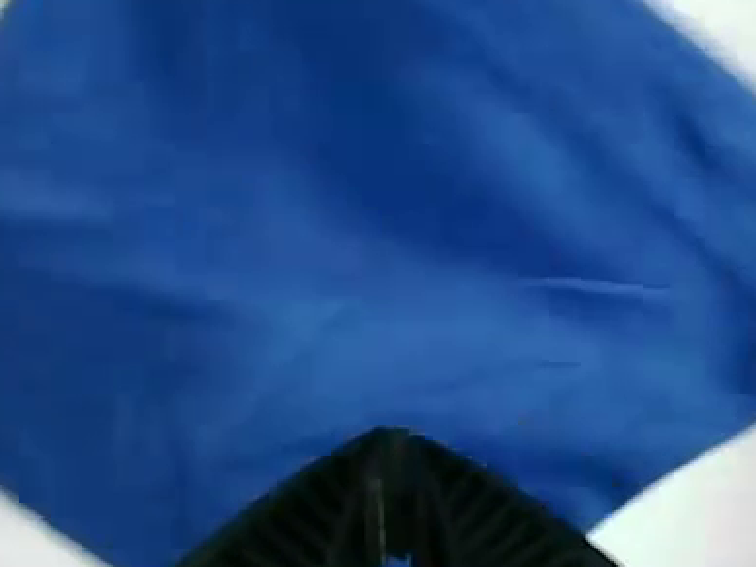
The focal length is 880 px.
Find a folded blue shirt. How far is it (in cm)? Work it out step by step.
Position in the image: (378, 195)
Edge pixels: (10, 2), (644, 486)
Span in the image = √((644 - 10)² + (486 - 2)²) = 798 px
Actual span ≈ 17.0 cm
Depth = focal length × actual span / span in the image = 880 × 17.0 / 798 = 18.7 cm
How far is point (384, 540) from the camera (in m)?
0.124
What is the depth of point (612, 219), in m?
0.187
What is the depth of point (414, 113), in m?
0.179
